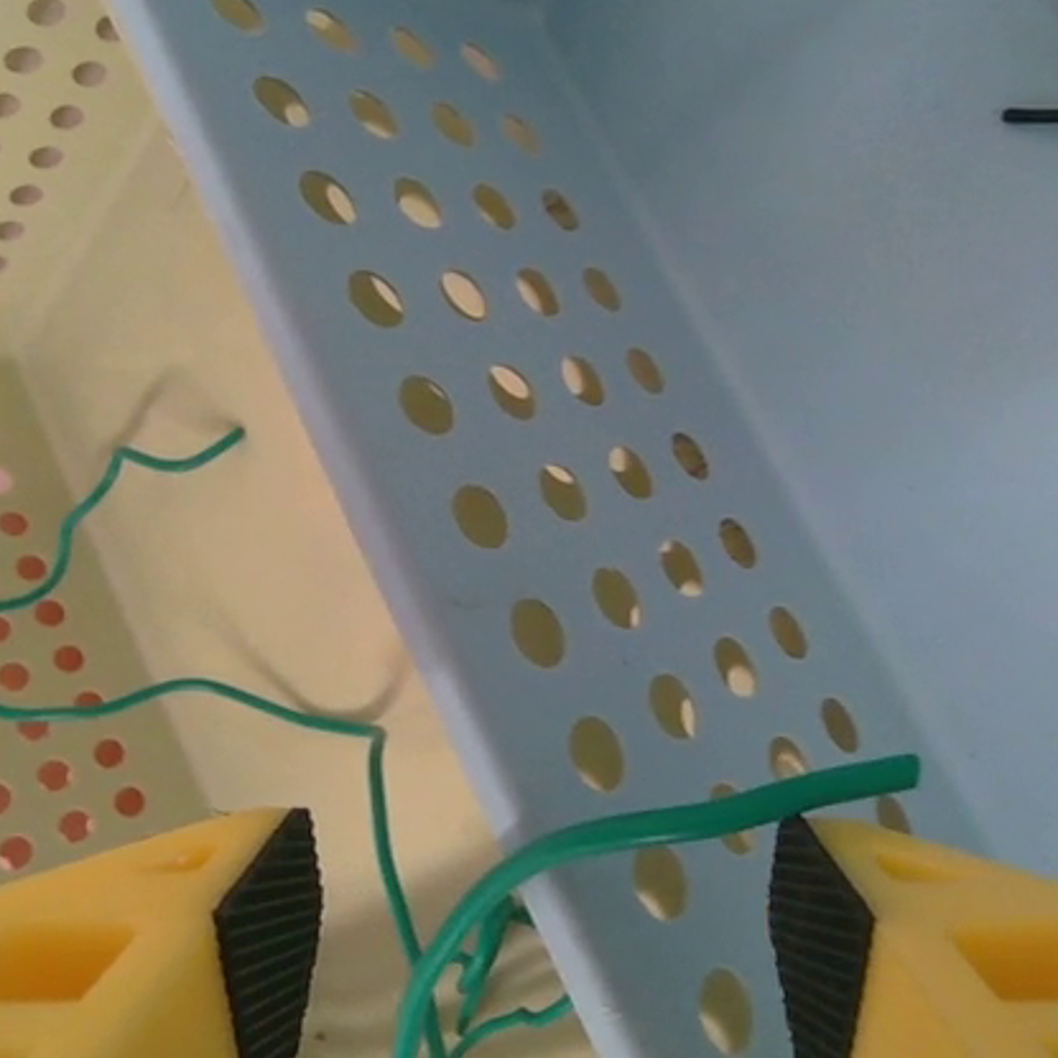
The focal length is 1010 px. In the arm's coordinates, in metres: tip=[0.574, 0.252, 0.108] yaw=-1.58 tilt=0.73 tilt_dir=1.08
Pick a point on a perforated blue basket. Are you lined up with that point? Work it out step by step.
Perforated blue basket: pixel (781, 414)
Spot straight below the gripper: (674, 775)
Offset right in the image ≈ -0.016 m, ignoring height (the point only appears right of the landing spot because of the viewpoint)
Offset up in the image ≈ 0.036 m
Image right, in the arm's axes = (cos(yaw), sin(yaw)) = (cos(-1.58), sin(-1.58)) = (-0.009, -1.000)
Image up, in the arm's axes = (-sin(yaw), cos(yaw)) = (1.000, -0.009)
Move = offset right × image right + offset up × image up = -0.016 × (-0.009, -1.000) + 0.036 × (1.000, -0.009) = (0.036, 0.016) m
New position = tip + move = (0.574, 0.252) + (0.036, 0.016) = (0.610, 0.268) m
Distance to move = √(0.036² + 0.016²) = 0.039 m
Lined up (within 0.02 m)? 0.039 ≥ 0.02, so no
